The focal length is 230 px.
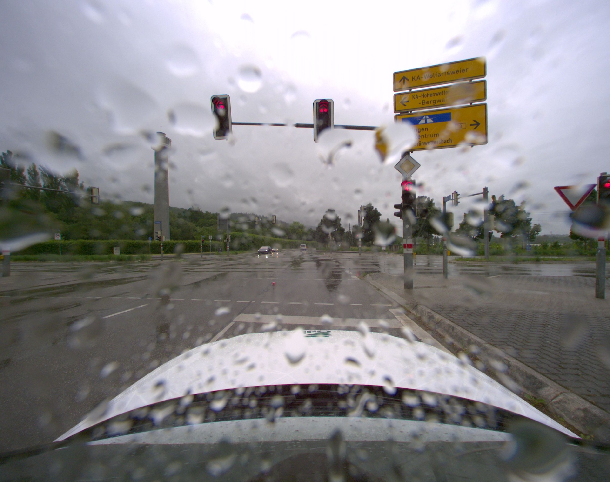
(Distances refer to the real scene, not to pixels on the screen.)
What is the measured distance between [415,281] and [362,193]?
12.8 feet

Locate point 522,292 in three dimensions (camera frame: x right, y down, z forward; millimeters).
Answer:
(6443, 1496, 6815)

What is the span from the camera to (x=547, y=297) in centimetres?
614

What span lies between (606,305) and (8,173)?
2599cm

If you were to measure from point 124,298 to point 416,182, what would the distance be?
9.62m

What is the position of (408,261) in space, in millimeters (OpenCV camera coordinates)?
(8567, 1635, 19241)

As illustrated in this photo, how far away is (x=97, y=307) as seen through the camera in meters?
6.03

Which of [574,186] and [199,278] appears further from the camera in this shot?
[199,278]

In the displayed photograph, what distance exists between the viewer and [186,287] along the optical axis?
8591 millimetres

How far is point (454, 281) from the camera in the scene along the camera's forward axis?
340 inches

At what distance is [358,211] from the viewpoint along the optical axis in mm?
31704

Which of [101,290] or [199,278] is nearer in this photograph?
[101,290]

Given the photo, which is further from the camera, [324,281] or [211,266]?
[211,266]

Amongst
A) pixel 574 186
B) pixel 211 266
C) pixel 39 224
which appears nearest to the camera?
pixel 574 186

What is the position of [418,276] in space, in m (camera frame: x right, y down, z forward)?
(4.98, 1.54, 10.16)

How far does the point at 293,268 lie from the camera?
1461 cm

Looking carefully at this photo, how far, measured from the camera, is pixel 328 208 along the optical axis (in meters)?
54.5

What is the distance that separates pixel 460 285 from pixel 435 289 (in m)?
1.37

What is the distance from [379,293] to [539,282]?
253 inches

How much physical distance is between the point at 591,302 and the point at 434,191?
180 inches

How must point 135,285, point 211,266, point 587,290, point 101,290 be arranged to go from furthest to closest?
point 211,266 > point 135,285 > point 101,290 > point 587,290

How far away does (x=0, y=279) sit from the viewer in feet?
39.4

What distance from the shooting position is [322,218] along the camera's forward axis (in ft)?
213
